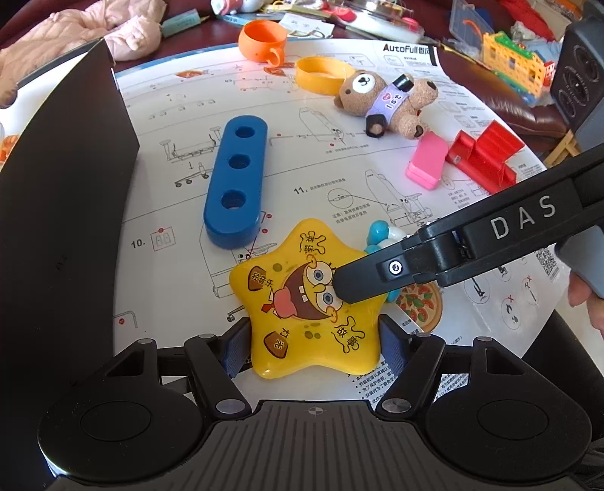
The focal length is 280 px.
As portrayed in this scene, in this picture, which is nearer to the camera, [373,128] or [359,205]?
[359,205]

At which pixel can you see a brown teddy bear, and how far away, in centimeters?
(389, 101), 26.2 centimeters

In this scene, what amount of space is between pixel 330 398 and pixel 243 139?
205 mm

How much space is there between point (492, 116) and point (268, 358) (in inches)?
22.09

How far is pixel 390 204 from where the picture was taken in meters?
0.234

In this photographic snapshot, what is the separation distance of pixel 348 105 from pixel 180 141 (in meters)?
0.181

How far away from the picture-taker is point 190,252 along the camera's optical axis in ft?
0.589

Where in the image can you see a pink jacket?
(75,35)

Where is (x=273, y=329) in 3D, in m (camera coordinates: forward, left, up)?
(0.135, 0.020, -0.036)

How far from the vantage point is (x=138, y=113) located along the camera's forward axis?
0.243 meters

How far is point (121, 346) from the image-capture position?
139 mm

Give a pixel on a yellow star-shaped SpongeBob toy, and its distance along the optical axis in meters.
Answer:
[308,301], 0.139 meters

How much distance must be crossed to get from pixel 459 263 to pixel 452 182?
0.737 feet

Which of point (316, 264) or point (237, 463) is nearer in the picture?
point (237, 463)

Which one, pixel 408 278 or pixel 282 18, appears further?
pixel 282 18

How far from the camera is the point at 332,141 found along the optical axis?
26.3 cm

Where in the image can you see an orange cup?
[263,39]

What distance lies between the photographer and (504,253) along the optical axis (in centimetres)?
7.7

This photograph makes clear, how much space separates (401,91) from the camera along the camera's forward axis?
26.6 centimetres

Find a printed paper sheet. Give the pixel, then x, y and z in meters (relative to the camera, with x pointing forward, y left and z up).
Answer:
(340, 182), at (0.236, -0.023, 0.063)

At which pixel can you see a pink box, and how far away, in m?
[425,163], 0.250 m

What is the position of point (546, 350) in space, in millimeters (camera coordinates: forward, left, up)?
(195, -229, -92)

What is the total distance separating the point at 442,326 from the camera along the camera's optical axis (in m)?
0.188
